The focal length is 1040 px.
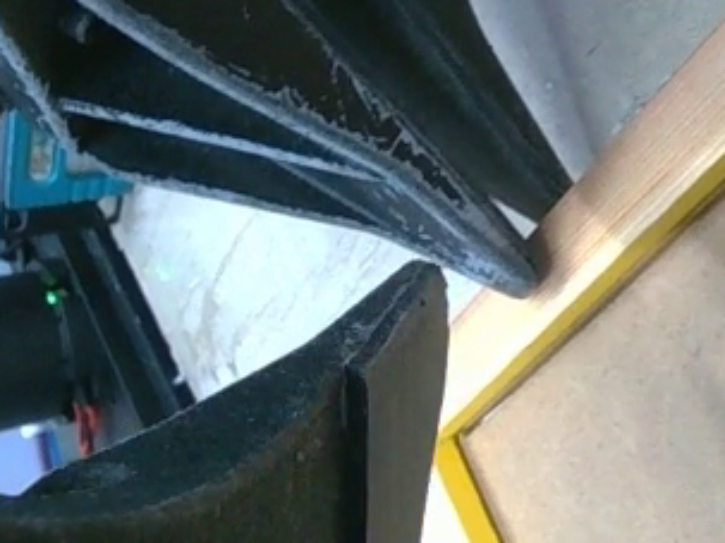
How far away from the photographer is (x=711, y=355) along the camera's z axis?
162 millimetres

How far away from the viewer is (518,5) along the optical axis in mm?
202

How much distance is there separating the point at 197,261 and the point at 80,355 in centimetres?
9.8

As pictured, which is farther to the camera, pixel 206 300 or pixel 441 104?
pixel 206 300

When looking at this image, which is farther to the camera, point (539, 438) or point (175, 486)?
point (539, 438)

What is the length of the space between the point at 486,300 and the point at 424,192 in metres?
0.047

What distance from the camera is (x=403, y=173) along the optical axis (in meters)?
0.153

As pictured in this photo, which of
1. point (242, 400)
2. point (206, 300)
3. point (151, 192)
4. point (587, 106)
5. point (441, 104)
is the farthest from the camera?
point (151, 192)

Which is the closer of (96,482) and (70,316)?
(96,482)

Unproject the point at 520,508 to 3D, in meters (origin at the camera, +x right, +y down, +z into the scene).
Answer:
(0.033, 0.049, 0.217)

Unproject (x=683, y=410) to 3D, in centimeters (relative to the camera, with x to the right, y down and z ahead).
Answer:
(5.3, 2.4, 17.0)

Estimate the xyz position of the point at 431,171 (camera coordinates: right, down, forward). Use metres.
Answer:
(0.010, -0.015, 0.155)

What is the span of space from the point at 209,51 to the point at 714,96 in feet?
0.221

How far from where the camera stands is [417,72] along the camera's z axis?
0.520ft

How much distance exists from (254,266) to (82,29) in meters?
0.187

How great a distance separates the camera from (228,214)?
0.346 metres

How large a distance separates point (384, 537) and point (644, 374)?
0.263 ft

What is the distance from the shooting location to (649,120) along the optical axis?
0.497ft

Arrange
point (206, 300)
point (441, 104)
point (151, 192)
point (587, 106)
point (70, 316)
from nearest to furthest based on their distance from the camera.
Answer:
1. point (441, 104)
2. point (587, 106)
3. point (206, 300)
4. point (151, 192)
5. point (70, 316)

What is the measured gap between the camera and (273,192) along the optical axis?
180 mm

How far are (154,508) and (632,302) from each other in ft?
0.403

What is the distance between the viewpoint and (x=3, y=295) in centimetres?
45.2

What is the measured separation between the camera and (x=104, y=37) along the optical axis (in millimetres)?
159
